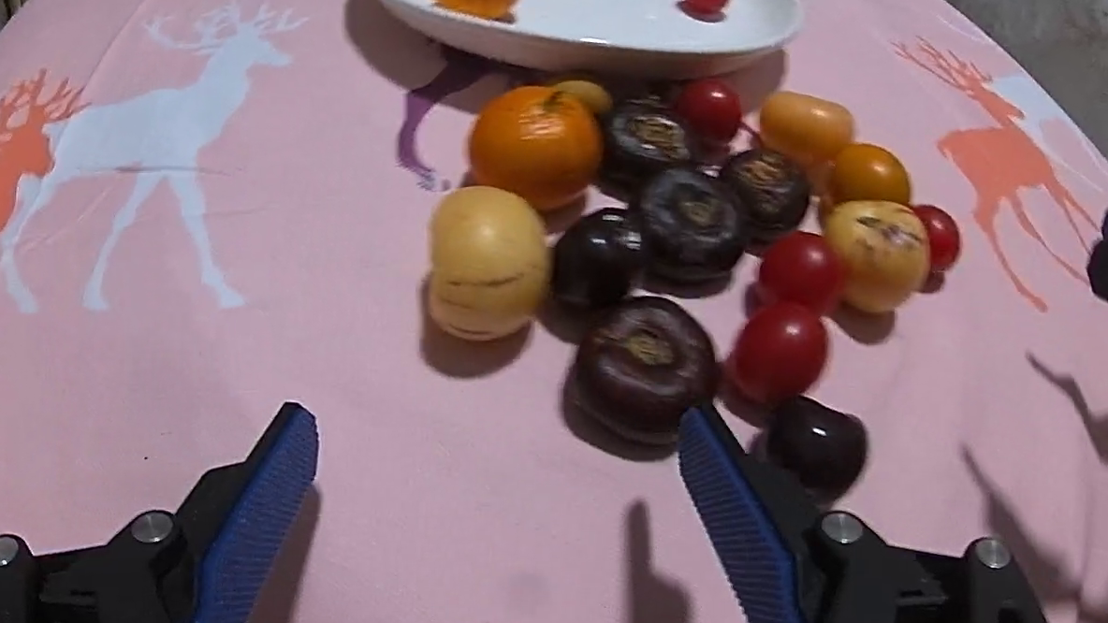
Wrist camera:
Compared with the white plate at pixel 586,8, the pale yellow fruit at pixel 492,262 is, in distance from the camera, closer.
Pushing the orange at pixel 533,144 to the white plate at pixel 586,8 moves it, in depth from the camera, farther
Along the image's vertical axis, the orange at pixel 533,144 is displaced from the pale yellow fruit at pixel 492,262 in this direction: up.
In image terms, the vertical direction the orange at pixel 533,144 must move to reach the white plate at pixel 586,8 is up.
